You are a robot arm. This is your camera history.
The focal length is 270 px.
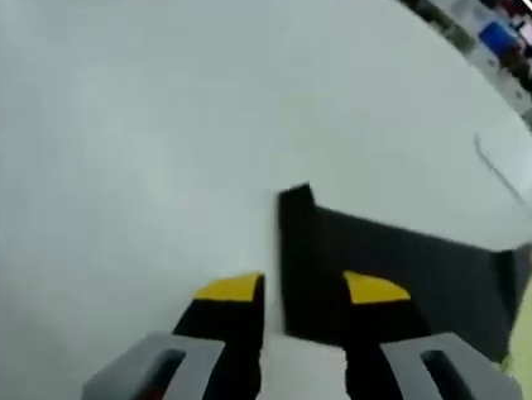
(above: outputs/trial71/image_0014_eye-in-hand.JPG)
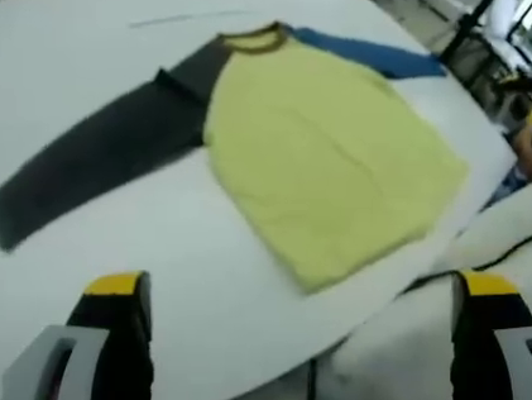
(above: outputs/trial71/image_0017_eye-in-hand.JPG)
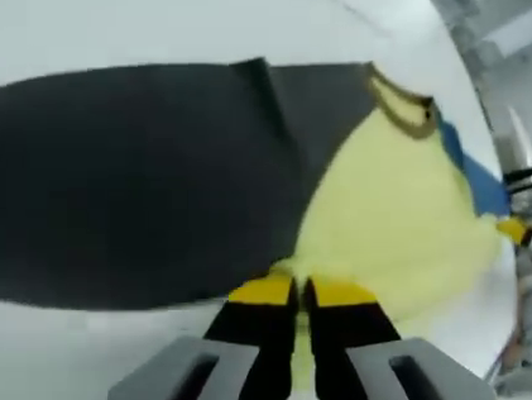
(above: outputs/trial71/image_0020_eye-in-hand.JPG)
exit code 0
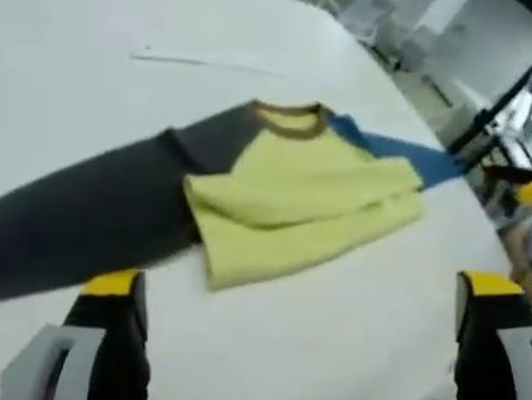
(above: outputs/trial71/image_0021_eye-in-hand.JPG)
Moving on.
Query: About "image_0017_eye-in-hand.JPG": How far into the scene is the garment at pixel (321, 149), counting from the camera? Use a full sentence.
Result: The garment at pixel (321, 149) lies at roughly 332 millimetres from the camera.
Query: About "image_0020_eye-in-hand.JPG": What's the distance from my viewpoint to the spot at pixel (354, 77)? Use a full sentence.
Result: The spot at pixel (354, 77) has a depth from the camera of 229 millimetres.
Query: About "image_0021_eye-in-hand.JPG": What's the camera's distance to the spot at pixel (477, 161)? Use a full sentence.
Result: The spot at pixel (477, 161) lies at roughly 1305 millimetres from the camera.
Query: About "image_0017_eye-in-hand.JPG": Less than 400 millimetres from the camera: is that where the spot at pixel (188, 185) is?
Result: yes
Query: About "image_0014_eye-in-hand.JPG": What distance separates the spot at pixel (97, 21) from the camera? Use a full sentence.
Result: The range from the camera to the spot at pixel (97, 21) is 189 millimetres.
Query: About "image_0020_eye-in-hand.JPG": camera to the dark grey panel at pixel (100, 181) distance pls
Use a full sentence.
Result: The camera is separated from the dark grey panel at pixel (100, 181) by 113 millimetres.
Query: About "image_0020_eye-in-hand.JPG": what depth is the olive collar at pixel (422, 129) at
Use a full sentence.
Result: The depth of the olive collar at pixel (422, 129) is 266 millimetres.
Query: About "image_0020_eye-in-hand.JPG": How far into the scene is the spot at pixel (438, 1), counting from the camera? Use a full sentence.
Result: Looking through the camera, the spot at pixel (438, 1) is about 1263 millimetres away.
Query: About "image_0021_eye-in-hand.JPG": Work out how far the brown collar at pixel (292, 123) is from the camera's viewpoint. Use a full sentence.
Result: The brown collar at pixel (292, 123) sits 392 millimetres from the camera.
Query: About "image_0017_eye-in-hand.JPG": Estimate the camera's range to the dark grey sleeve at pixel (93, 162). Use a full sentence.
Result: The range from the camera to the dark grey sleeve at pixel (93, 162) is 265 millimetres.
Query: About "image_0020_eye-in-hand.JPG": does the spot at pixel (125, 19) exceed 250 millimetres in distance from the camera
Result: no
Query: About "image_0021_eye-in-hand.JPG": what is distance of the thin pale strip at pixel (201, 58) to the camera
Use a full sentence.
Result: As far as I can tell, the thin pale strip at pixel (201, 58) is 397 millimetres from the camera.
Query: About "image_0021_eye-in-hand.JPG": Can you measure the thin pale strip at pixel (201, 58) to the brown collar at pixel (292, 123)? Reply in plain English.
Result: Straight-line distance, the thin pale strip at pixel (201, 58) to the brown collar at pixel (292, 123): 192 millimetres.
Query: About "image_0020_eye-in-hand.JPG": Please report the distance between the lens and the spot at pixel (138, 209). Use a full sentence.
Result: Seen from the camera, the spot at pixel (138, 209) lies at a depth of 120 millimetres.
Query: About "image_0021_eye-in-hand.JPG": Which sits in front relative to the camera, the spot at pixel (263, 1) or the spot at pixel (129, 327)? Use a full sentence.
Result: Between the spot at pixel (129, 327) and the spot at pixel (263, 1), the nearer to the camera turns out to be the spot at pixel (129, 327).
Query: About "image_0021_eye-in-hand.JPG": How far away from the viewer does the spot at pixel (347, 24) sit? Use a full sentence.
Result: The distance from the camera to the spot at pixel (347, 24) is 1770 millimetres.
